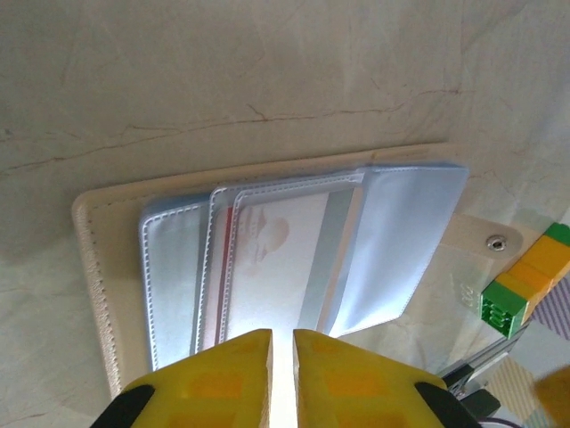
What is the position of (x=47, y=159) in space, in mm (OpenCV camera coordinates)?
(-51, -12, 76)

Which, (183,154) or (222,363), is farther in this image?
(183,154)

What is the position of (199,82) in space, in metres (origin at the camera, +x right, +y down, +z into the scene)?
(-0.020, -0.033, 0.086)

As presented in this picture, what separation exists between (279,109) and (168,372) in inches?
2.93

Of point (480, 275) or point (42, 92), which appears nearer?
point (42, 92)

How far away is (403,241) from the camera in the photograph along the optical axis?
6.79 inches

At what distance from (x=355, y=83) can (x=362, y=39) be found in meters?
0.013

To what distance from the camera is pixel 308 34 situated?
0.097 m

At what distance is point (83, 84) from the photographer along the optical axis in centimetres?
7.3

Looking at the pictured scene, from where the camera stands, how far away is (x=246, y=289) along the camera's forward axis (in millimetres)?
125

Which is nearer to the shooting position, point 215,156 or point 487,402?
point 215,156

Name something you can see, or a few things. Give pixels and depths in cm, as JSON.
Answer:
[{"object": "card holder", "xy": [400, 232], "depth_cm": 16.7}]

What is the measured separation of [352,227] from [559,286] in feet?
1.997

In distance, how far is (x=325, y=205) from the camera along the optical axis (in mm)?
128

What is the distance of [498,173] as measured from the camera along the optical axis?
0.215 metres

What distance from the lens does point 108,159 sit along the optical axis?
0.273 ft

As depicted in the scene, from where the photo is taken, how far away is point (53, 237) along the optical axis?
0.278 feet

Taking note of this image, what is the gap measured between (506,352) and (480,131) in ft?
1.945
